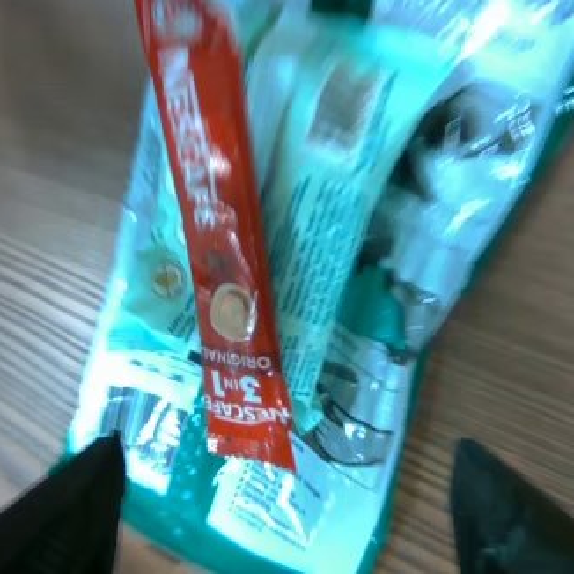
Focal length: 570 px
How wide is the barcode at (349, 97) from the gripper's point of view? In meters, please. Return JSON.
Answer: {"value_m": 0.014}
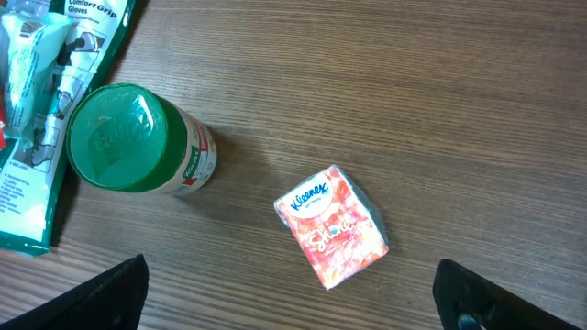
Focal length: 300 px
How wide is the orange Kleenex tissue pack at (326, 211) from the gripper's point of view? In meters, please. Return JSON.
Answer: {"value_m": 0.058}
